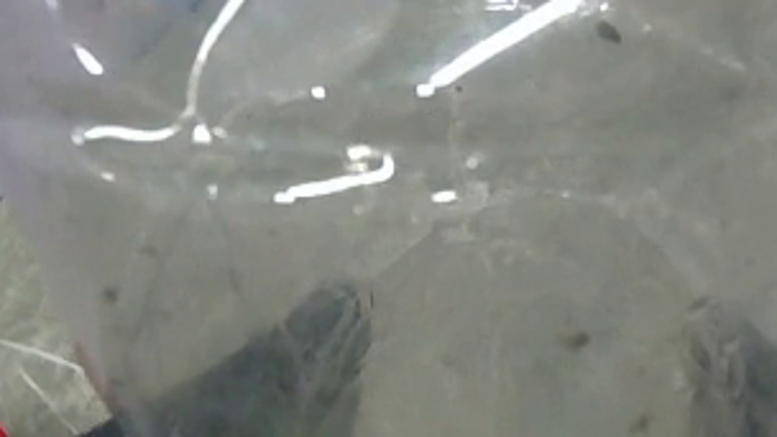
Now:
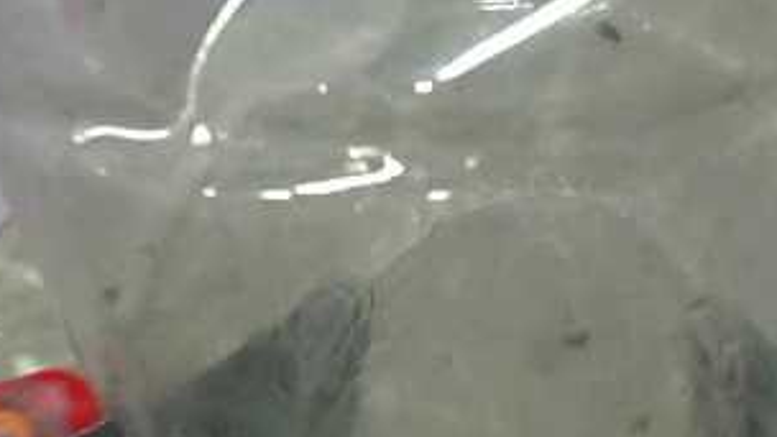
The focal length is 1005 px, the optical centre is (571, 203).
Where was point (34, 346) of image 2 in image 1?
out of view
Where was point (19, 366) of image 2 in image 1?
out of view
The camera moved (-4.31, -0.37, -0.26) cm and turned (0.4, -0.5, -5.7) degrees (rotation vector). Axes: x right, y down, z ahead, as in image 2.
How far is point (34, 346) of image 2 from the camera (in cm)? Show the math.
In image 1: out of view, so can't triangulate
Depth ≈ 52.4 cm
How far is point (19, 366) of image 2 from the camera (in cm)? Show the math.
In image 1: out of view, so can't triangulate
Depth ≈ 51.7 cm
